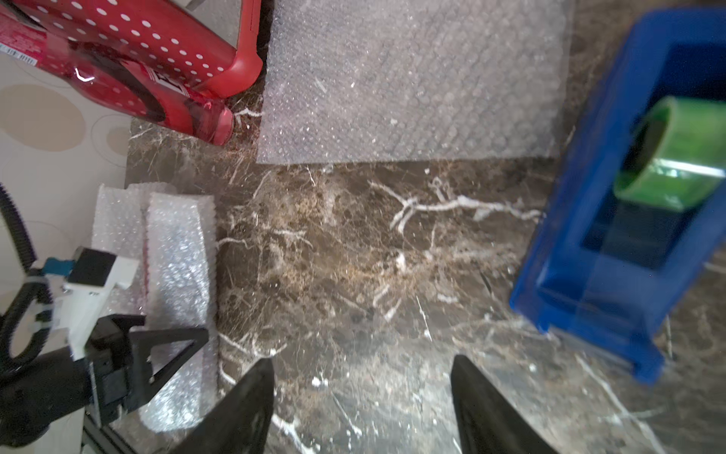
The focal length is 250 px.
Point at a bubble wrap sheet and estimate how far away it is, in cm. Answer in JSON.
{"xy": [407, 79], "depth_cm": 23.4}
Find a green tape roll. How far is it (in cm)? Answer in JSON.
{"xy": [661, 161], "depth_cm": 10.0}
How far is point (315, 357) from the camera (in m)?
0.262
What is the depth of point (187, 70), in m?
0.300
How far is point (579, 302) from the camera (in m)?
0.132
